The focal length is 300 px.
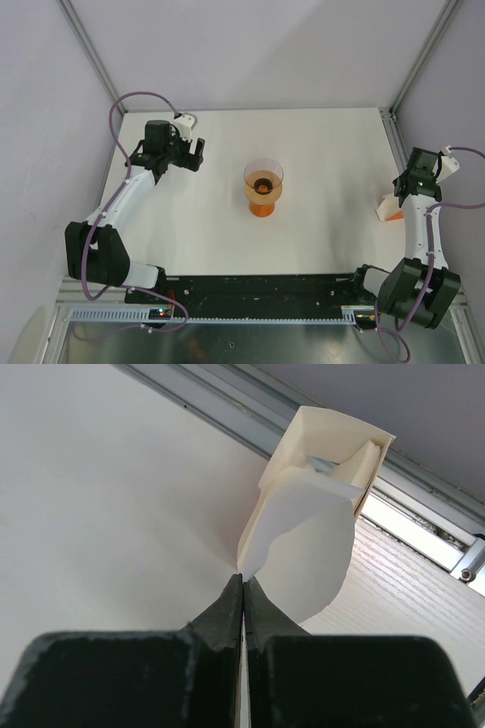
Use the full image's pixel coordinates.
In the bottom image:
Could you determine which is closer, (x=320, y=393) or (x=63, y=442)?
(x=320, y=393)

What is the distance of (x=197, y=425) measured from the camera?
304 millimetres

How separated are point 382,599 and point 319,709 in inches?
11.10

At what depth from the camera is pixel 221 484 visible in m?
0.302

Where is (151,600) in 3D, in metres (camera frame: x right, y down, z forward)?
(-0.102, 0.056, 0.319)

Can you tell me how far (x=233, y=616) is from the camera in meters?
0.092

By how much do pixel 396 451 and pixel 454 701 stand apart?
1.017 feet

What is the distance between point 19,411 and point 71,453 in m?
0.087

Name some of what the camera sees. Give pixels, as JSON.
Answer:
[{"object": "coffee filter", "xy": [303, 554]}]

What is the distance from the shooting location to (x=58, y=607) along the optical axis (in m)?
0.340

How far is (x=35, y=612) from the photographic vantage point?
346 mm

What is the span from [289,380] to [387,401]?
0.106 m

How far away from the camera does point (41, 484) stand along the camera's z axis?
0.340 m

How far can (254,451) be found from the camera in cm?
30.2

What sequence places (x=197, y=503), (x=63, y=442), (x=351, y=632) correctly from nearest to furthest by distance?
1. (x=351, y=632)
2. (x=197, y=503)
3. (x=63, y=442)

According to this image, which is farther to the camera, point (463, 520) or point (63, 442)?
point (63, 442)

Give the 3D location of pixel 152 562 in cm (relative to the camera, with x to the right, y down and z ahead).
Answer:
(-10.0, 1.5, 31.8)

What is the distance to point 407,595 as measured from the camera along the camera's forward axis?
0.276 meters
